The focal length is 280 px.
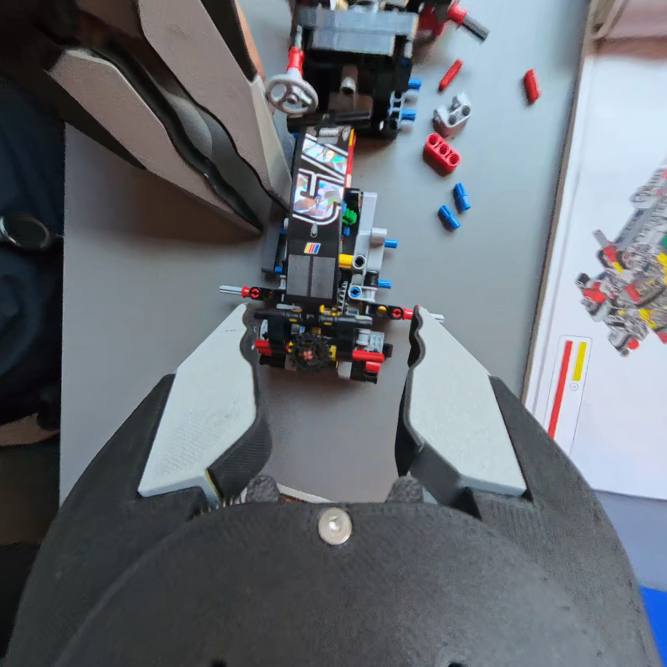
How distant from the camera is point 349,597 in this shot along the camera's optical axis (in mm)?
42

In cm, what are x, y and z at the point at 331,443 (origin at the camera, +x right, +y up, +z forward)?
(-0.1, -7.6, 19.2)

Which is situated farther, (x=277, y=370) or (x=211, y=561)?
(x=277, y=370)

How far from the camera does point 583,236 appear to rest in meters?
0.158

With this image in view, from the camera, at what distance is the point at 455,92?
0.162 metres

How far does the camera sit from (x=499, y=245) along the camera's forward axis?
0.167m

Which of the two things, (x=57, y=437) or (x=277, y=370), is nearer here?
(x=277, y=370)

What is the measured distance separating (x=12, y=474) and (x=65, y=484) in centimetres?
9.5

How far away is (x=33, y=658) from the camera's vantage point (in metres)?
0.039

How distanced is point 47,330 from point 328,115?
305 mm

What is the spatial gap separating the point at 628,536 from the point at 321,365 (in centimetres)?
22.3

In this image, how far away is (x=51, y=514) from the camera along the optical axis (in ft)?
0.851

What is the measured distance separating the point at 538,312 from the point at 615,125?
104mm

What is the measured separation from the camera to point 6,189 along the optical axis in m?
0.221

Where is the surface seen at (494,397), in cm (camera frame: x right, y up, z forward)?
(4.7, -1.9, 8.2)

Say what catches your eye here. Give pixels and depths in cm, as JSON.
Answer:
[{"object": "long brick-built toy car chassis", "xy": [317, 252], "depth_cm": 12.5}, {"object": "open instruction booklet", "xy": [620, 252], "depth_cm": 15.7}, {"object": "black gear", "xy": [308, 355], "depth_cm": 14.0}]

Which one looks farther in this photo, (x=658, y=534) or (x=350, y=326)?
(x=658, y=534)

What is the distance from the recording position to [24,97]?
0.855 feet
